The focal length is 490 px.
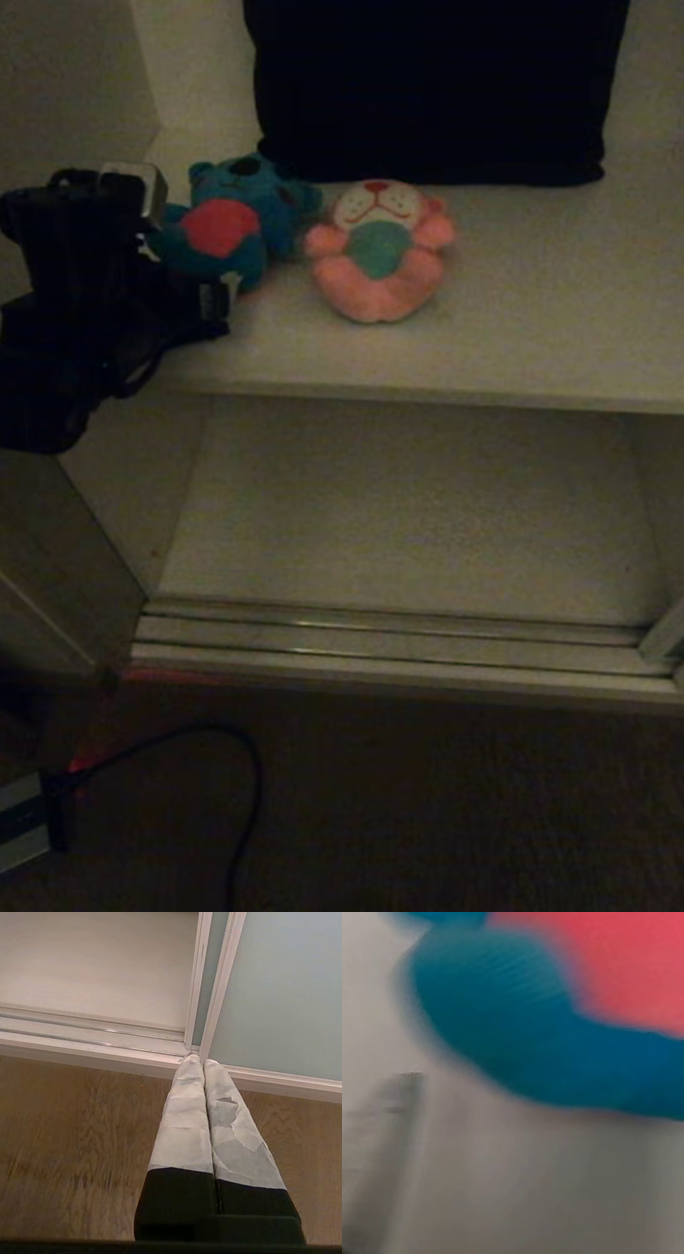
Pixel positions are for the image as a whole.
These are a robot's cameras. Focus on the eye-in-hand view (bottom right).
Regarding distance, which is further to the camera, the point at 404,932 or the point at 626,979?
the point at 404,932

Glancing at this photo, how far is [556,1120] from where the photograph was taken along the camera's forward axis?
6.63 inches

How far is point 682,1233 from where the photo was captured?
5.60 inches

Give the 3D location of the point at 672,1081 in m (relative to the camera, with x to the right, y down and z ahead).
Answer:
(0.045, -0.001, 0.136)

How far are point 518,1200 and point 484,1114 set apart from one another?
0.112 ft

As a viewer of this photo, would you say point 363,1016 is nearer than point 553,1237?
No

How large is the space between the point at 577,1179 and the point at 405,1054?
8.1 cm

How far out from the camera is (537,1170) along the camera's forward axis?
0.16 metres

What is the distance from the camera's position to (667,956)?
139 millimetres

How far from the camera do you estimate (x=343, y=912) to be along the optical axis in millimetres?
241

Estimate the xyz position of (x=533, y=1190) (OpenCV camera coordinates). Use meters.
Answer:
(0.007, 0.034, 0.154)

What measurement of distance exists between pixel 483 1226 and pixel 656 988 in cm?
8.6

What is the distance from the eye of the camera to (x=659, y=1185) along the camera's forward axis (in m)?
0.15

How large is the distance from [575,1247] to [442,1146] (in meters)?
0.06

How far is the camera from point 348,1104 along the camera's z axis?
178 mm

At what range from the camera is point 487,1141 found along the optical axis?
0.17 metres

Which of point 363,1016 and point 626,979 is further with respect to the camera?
point 363,1016

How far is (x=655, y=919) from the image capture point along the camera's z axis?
0.14m

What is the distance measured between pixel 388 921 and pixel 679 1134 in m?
0.16

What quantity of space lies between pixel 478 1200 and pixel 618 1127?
0.173 feet

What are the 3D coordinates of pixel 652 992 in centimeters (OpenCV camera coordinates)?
(3.9, -2.5, 13.6)
